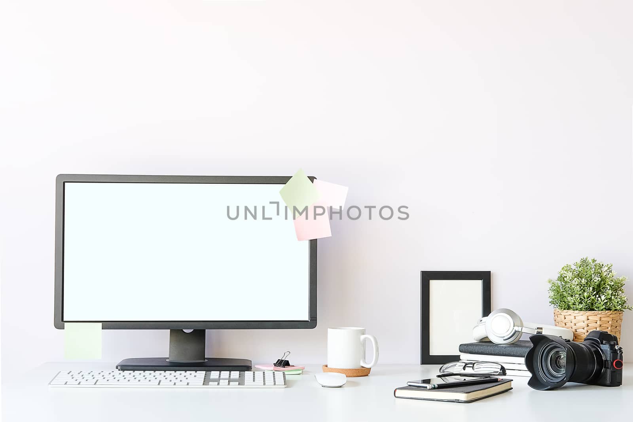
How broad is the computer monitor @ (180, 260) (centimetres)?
It's about 52.8 centimetres across.
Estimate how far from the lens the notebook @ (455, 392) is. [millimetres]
The depth is 1477 millimetres.
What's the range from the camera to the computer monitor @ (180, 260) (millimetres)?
That's 1769 millimetres.
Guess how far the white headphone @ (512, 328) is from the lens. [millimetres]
Looks like 1674 millimetres.
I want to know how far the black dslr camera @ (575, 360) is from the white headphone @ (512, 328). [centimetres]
Approximately 15.4 centimetres.
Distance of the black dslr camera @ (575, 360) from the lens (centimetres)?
That's 155.2 centimetres.
